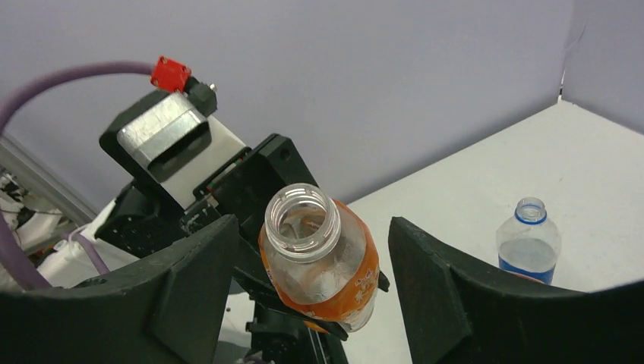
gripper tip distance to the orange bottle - 0.026 m
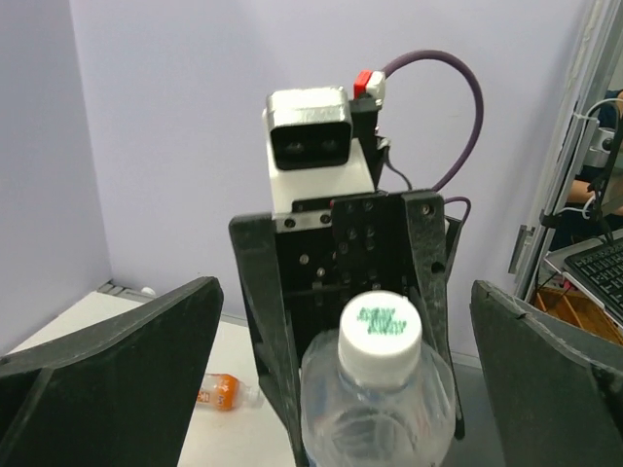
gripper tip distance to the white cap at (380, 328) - 0.019 m
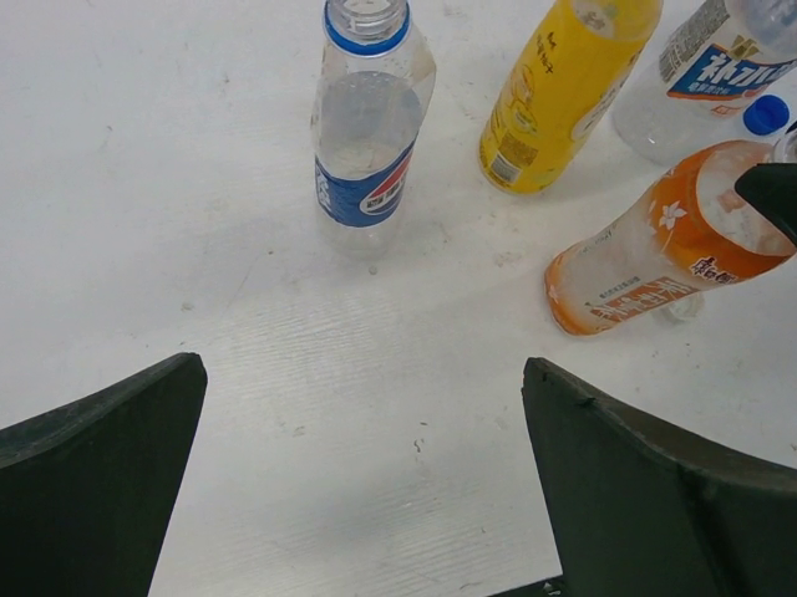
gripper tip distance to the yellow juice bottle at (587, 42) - 0.208 m
